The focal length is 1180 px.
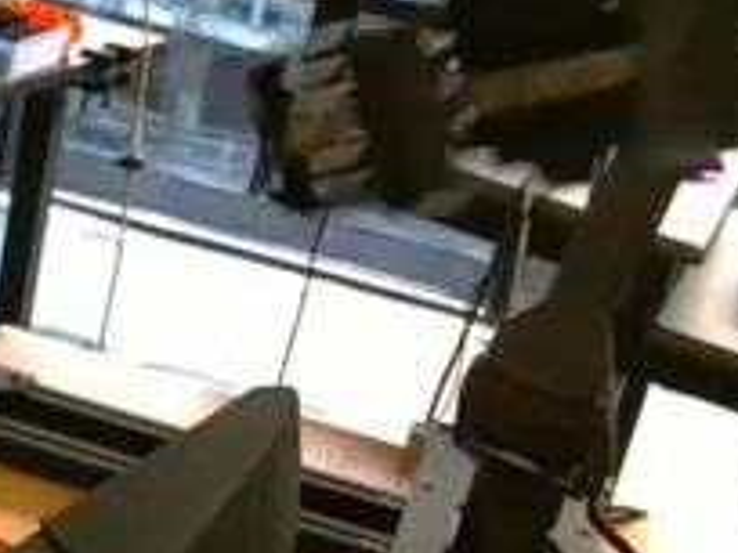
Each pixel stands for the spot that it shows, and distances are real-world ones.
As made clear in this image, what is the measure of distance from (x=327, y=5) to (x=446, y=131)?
84.5 centimetres

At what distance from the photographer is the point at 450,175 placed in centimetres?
36.4

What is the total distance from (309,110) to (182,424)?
44.2cm

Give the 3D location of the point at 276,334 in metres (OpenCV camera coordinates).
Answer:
(-0.233, 0.146, 3.043)

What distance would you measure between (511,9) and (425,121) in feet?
0.167

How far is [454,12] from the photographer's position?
0.380 metres

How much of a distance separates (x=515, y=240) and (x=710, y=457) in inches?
9.92

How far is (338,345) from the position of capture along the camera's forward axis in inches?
121.42

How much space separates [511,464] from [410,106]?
0.349 metres

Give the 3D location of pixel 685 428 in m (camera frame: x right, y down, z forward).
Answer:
(0.284, 0.135, 1.039)

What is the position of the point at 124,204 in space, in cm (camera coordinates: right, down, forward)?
(-67.6, -20.5, 330.1)

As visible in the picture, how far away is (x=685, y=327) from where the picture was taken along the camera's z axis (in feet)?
3.468

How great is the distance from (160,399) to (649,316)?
46.2 centimetres

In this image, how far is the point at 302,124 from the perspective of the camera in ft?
1.277

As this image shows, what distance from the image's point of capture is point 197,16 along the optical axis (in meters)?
3.483

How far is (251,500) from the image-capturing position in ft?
0.284

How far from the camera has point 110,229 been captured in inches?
132.68

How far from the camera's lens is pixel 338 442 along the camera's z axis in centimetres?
83.0
